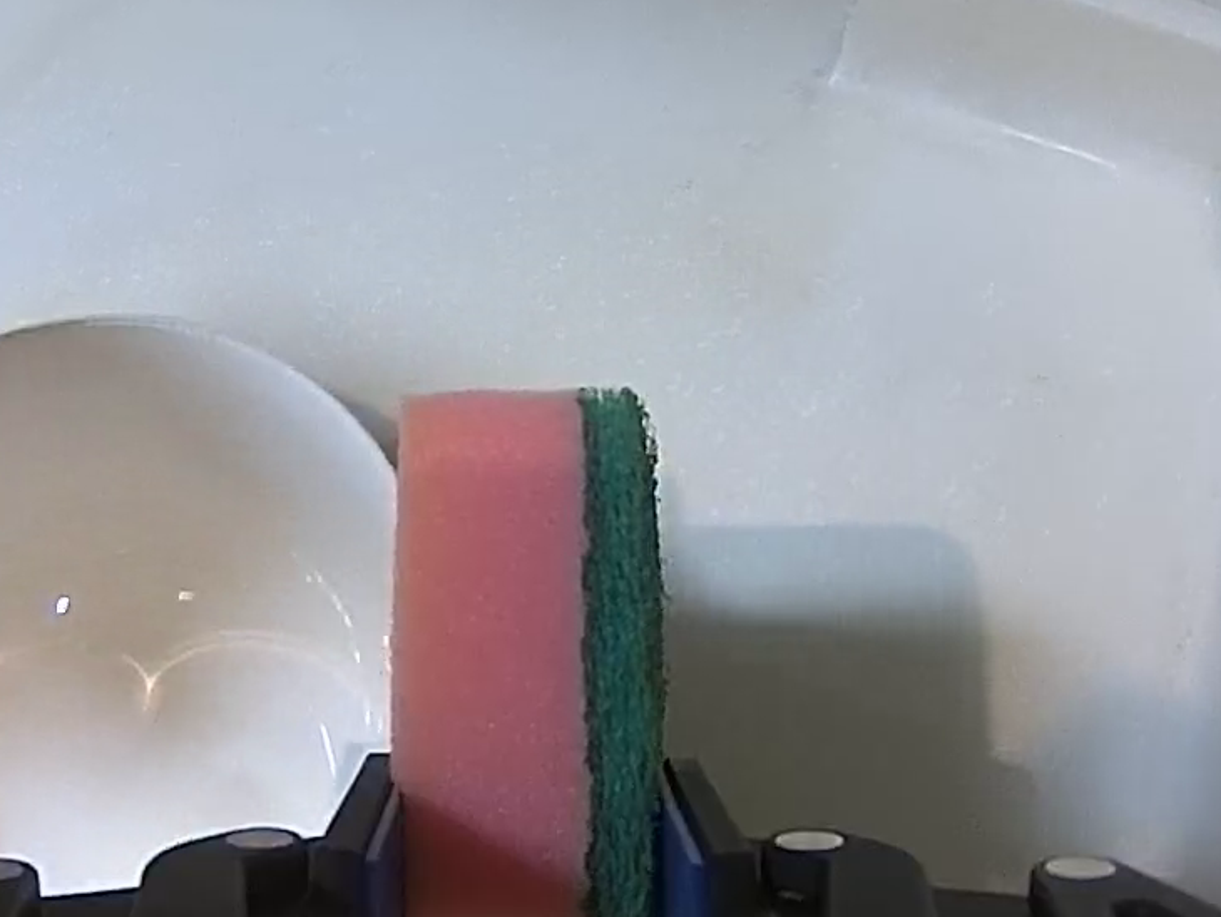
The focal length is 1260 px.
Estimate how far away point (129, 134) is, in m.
0.38
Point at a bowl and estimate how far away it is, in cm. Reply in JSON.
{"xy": [34, 645], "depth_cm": 26.1}
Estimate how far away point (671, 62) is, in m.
0.37
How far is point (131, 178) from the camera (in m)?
0.37
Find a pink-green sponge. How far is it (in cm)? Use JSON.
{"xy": [527, 645], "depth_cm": 13.7}
